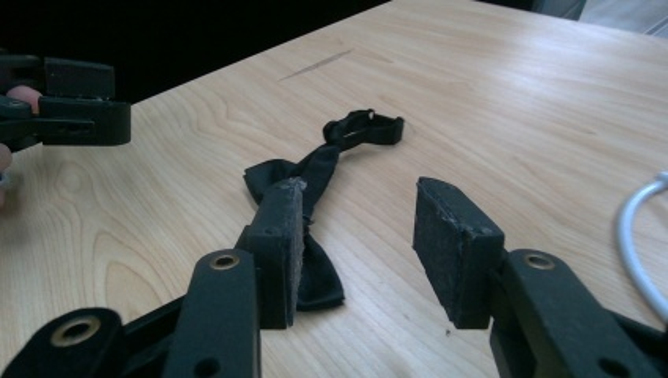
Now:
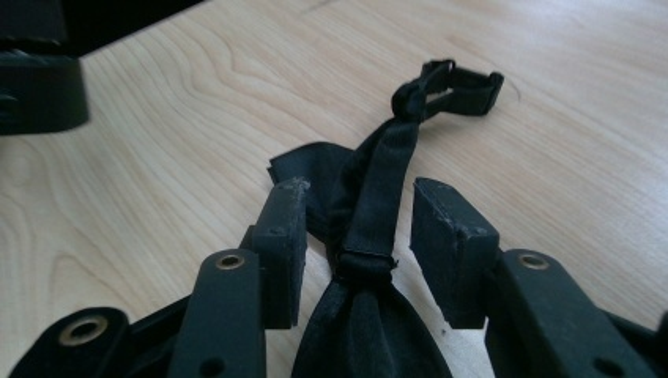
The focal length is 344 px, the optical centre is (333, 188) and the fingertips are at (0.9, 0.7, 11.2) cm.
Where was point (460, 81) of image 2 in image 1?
[377, 122]
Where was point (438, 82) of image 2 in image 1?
[361, 123]
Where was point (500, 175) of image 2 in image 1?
[397, 181]
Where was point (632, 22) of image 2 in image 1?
[504, 87]
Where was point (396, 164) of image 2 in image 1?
[323, 171]
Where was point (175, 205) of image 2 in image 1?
[180, 201]
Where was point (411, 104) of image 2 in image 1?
[334, 133]
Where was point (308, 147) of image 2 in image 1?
[268, 162]
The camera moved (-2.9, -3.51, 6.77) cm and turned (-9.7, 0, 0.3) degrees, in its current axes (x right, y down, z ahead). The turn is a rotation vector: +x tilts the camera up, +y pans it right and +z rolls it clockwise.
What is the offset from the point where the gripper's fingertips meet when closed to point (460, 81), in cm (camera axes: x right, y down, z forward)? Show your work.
In image 1: (377, 122)
Lens distortion: small
With the camera's turn undone = (377, 122) rotated by (9.7, 0, -0.3) degrees = (379, 59)
Parallax in x = 379 - 460 = -81 px
Pixels from centre = 379 - 333 = 46 px
Depth = (focal length · move right - pixels from centre · move ahead) / parallax = (344 · (-2.9) - 46 · 6.77) / (-81) = (-997.6 - 311.42) / (-81) = -1309.02 / (-81) = 16.2 cm
Right of the camera = (x - centre x) · depth / focal length = (460 - 333) · 16.2 / 344 = 6.0 cm
Down from the camera = (y - centre y) · depth / focal length = (81 - 188) · 16.2 / 344 = -5.0 cm
Offset = (right, down, depth) - fingertips = (6.0, -5.0, 16.2) - (0.9, 0.7, 11.2) = (5.1, -5.7, 5.0) cm
Between the fingers? no
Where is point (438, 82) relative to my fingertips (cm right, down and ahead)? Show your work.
In image 1: (361, 123)
Lens distortion: small
With the camera's turn undone = (361, 123) rotated by (9.7, 0, -0.3) degrees = (362, 60)
Parallax in x = 362 - 438 = -76 px
Pixels from centre = 362 - 333 = 29 px
Depth = (focal length · move right - pixels from centre · move ahead) / parallax = (344 · (-2.9) - 29 · 6.77) / (-76) = (-997.6 - 196.33) / (-76) = -1193.93 / (-76) = 15.7 cm
Right of the camera = (x - centre x) · depth / focal length = (438 - 333) · 15.7 / 344 = 4.8 cm
Down from the camera = (y - centre y) · depth / focal length = (82 - 188) · 15.7 / 344 = -4.8 cm
Offset = (right, down, depth) - fingertips = (4.8, -4.8, 15.7) - (0.9, 0.7, 11.2) = (3.9, -5.5, 4.5) cm
Between the fingers? no
